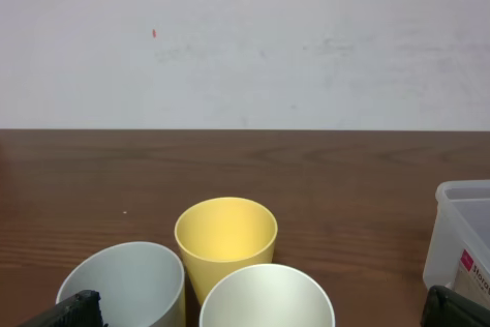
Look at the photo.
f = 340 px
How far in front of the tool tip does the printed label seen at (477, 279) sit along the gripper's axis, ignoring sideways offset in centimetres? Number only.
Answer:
10
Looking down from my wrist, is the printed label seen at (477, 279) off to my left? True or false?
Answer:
false
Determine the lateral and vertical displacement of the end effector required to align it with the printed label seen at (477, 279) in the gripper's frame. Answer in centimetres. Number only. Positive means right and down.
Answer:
(15, 8)
